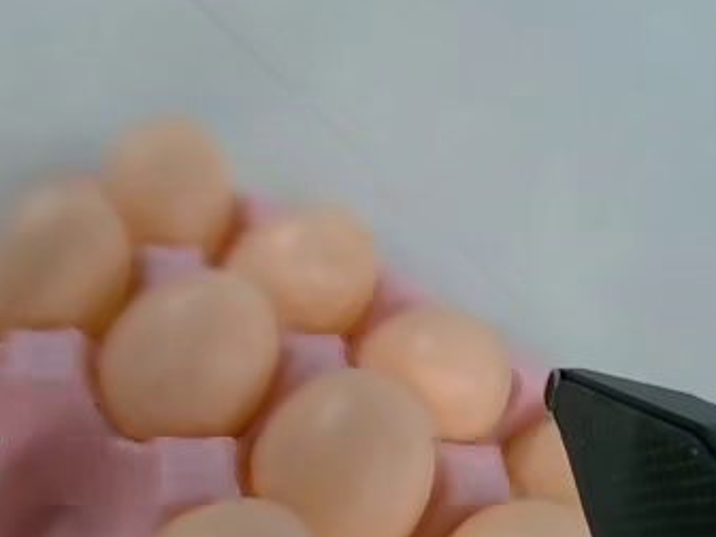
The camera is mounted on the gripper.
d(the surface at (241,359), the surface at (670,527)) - 0.125 m.
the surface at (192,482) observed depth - 0.178 m.
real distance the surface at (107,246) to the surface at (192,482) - 0.070 m.
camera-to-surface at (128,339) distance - 0.193 m.
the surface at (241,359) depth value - 0.192 m.
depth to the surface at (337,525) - 0.173 m.
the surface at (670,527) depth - 0.080 m.
